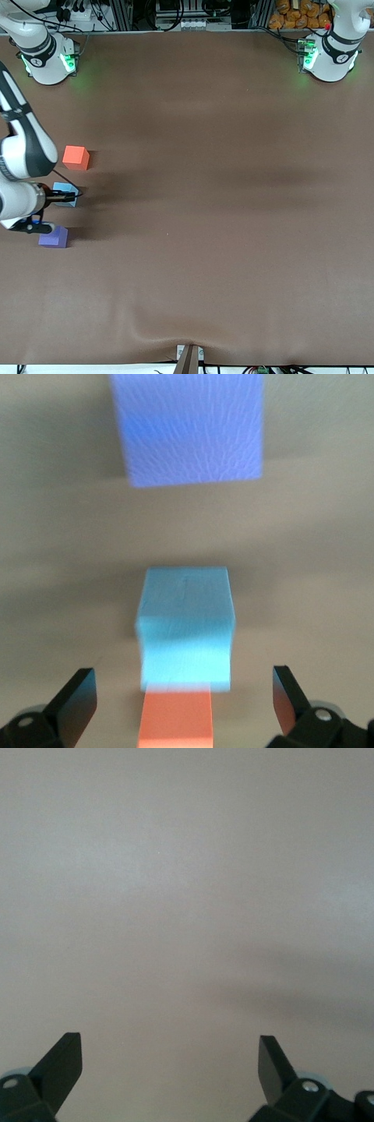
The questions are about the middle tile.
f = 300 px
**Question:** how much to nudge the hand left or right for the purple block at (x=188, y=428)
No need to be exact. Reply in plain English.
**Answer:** Close to 4 mm right.

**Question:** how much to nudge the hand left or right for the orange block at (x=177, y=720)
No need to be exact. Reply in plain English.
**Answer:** Close to 12 mm left.

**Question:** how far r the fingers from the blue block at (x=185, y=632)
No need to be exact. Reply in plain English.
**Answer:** 24 mm in a straight line.

